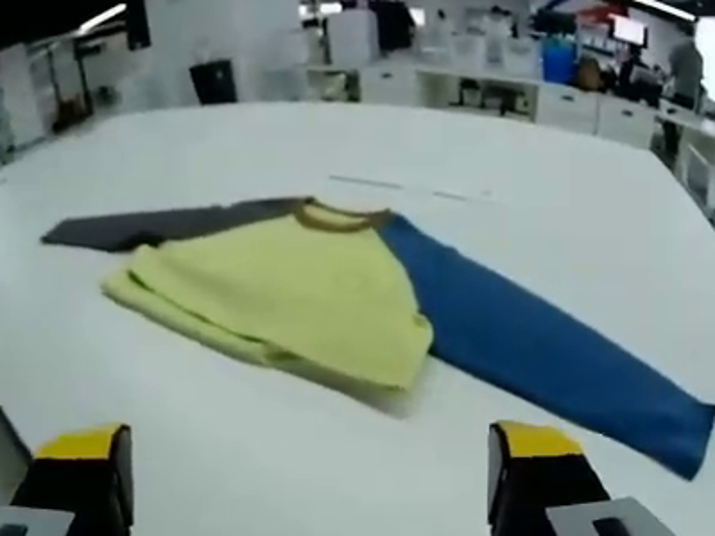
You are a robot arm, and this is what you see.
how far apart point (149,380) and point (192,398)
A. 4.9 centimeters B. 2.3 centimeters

A.

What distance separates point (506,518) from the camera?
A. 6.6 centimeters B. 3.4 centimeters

A.

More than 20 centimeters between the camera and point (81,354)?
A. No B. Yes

B.

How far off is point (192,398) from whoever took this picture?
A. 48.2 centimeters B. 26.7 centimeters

B.

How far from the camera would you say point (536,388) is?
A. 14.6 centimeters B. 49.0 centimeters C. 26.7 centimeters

C.

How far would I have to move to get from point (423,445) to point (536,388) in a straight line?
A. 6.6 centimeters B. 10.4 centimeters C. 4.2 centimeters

B.

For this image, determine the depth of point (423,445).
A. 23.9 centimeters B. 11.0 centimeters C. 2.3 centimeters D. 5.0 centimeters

A.

